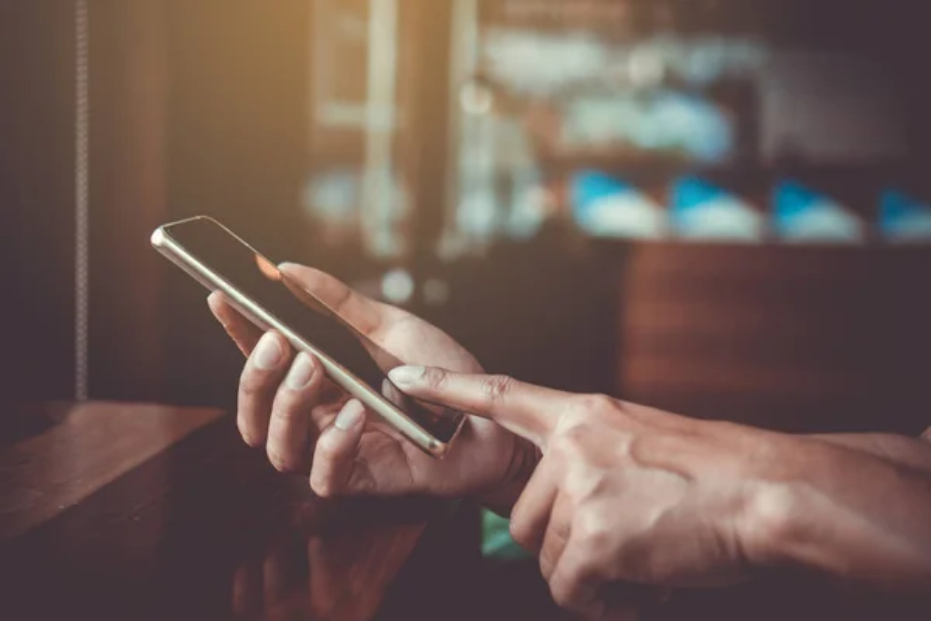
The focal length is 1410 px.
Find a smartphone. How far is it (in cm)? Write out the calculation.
Position in the image: (304, 325)
Endpoints: (165, 225), (450, 440)
Size in pixels = sqrt((450 - 165)**2 + (440 - 225)**2) = 357 px
Actual size ~ 14.0 cm
Distance = focal length * actual size / size in pixels = 1410 * 14.0 / 357 = 55.3 cm
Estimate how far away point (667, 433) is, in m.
0.528
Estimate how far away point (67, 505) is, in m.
0.537
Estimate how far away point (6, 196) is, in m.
0.734
